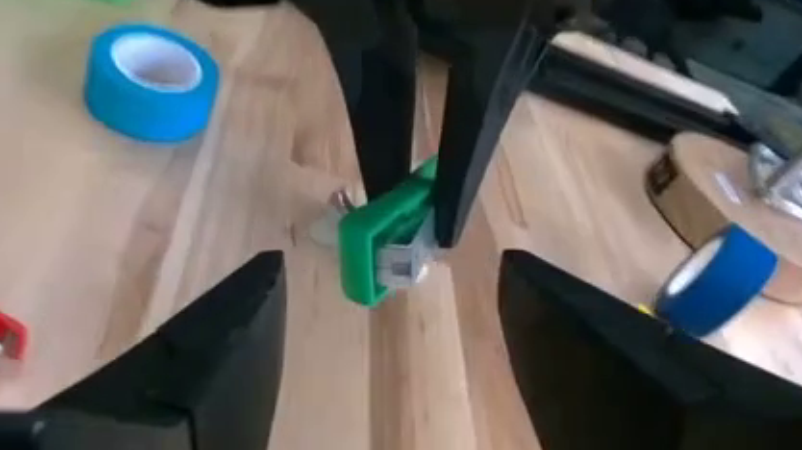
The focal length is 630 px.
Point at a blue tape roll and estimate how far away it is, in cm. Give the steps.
Pixel: (152, 74)
Edge pixels: (86, 71), (215, 95)
Size in the image = sqrt((215 - 86)^2 + (95 - 71)^2) = 131 px
True size ≈ 5.9 cm
Distance from the camera = focal length * true size / size in the image = 630 * 5.9 / 131 = 28.4 cm
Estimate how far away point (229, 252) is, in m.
0.262
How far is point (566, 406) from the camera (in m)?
0.082
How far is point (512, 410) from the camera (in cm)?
25.8
